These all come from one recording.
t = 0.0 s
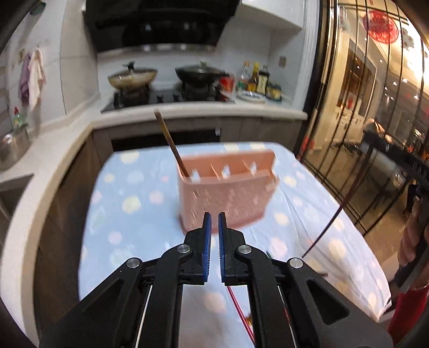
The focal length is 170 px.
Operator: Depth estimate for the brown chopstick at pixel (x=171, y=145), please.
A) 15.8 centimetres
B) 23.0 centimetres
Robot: B)
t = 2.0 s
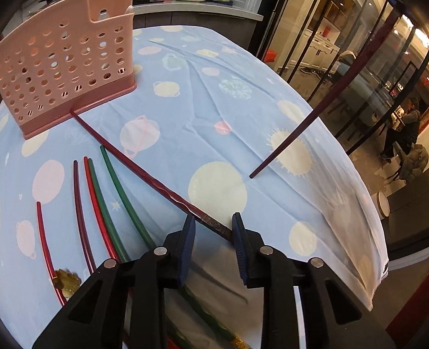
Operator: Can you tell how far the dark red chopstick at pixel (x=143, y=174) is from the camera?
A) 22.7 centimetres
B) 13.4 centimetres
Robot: B)
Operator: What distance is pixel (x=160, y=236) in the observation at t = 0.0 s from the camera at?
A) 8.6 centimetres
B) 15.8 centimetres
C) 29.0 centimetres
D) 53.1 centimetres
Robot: C)
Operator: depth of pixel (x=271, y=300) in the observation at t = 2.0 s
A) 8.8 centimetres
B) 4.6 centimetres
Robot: B)
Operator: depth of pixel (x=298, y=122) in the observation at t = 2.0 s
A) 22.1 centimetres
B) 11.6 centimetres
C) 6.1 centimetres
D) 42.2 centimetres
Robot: A)
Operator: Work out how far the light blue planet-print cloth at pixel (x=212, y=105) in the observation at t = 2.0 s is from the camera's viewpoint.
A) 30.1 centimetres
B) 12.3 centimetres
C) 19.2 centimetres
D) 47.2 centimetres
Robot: C)
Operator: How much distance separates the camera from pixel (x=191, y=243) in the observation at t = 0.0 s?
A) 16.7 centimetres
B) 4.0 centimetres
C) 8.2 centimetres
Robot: C)
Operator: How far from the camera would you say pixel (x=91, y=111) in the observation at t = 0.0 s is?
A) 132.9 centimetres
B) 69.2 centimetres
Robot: B)
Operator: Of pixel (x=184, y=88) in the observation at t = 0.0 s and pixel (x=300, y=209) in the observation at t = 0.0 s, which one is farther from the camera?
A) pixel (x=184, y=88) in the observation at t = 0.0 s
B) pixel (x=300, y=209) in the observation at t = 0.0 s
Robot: A)
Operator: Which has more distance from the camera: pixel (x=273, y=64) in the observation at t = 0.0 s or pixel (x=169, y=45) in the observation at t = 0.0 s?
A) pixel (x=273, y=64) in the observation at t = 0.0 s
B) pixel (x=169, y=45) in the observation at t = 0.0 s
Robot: A)
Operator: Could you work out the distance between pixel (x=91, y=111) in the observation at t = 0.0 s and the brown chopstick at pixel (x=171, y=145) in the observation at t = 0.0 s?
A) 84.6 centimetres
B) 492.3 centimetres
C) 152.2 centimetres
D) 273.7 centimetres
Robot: A)
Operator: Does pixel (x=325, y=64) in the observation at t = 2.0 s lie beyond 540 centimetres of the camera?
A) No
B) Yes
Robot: A)
